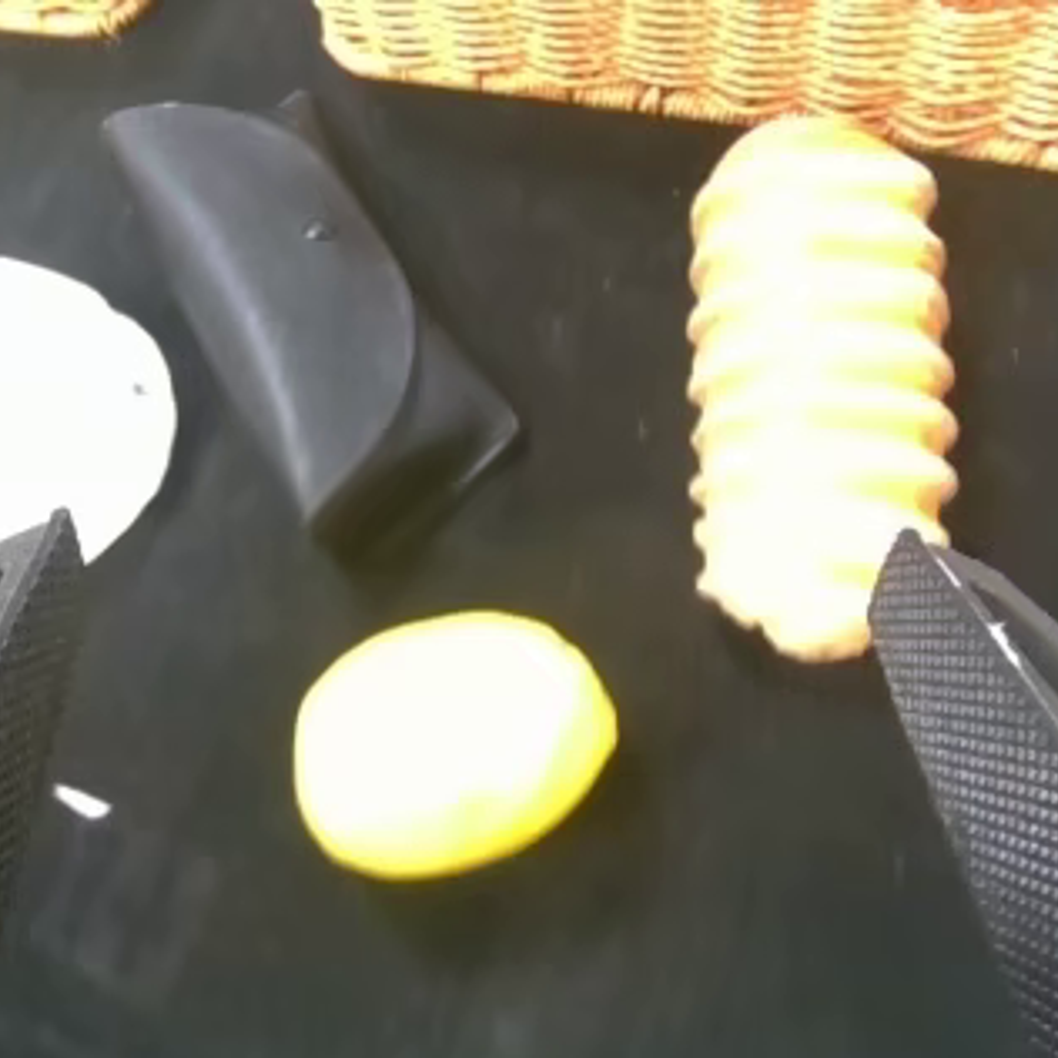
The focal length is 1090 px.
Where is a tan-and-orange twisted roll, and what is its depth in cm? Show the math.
Location: (825, 373)
Edge pixels: (691, 392), (948, 383)
Size in the image = √((948 − 691)² + (392 − 383)²) = 257 px
True size ≈ 6.2 cm
Depth = focal length × true size / size in the image = 1090 × 6.2 / 257 = 26.3 cm
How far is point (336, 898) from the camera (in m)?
0.302
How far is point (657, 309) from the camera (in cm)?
32.5
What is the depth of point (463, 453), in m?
0.321
